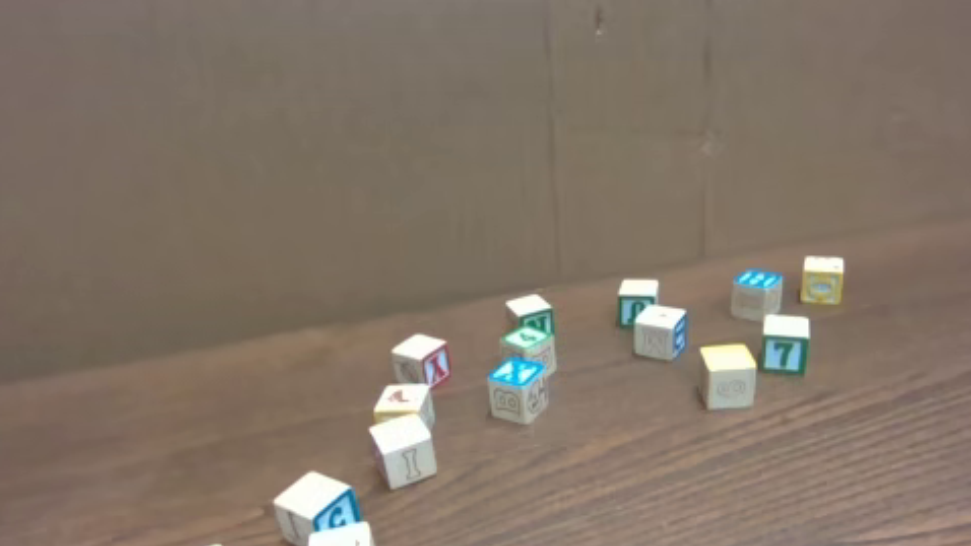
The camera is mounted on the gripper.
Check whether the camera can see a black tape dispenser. No
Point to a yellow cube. 728,376
